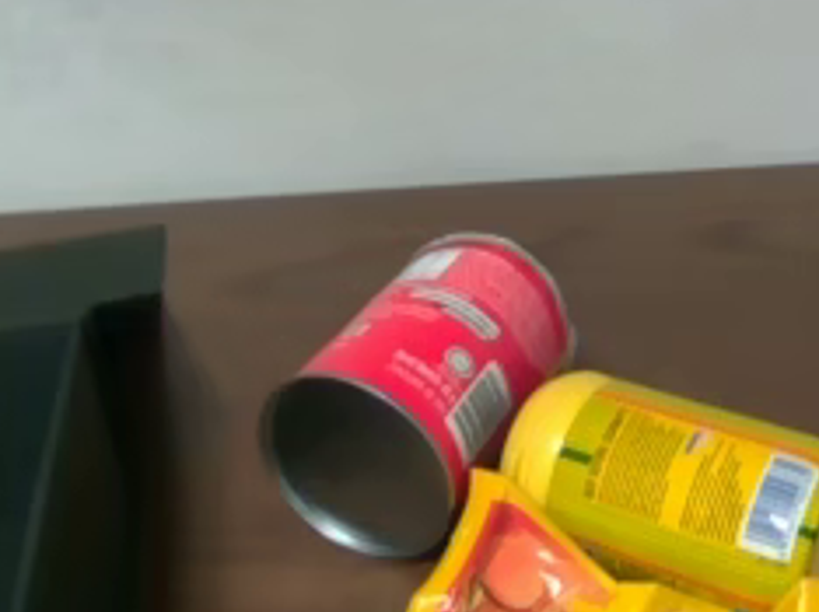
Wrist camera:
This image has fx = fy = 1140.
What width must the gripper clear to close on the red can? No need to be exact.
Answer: ~0.06 metres.
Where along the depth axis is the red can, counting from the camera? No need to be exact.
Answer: ~0.34 metres.
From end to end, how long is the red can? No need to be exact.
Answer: ~0.12 metres.
